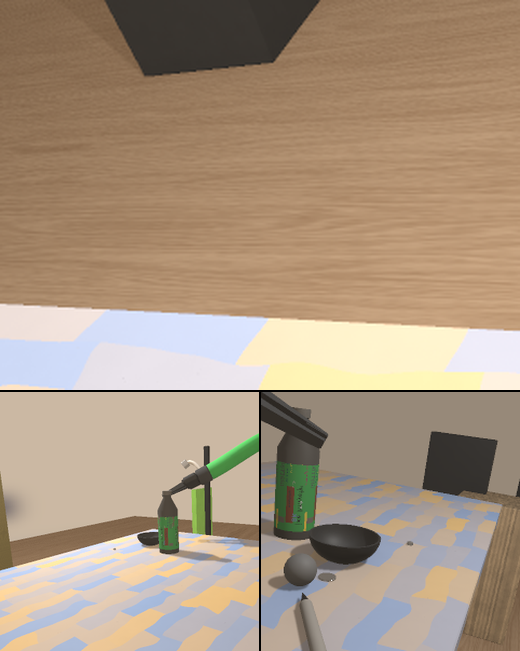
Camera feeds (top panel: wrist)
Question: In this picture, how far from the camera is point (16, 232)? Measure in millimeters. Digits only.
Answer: 2345

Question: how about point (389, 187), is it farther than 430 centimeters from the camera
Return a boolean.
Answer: false

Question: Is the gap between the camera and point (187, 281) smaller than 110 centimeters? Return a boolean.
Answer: false

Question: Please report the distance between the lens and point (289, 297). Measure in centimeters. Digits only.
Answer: 167.2

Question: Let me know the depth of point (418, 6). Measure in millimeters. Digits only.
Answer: 2591

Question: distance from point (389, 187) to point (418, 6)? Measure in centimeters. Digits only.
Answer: 99.2

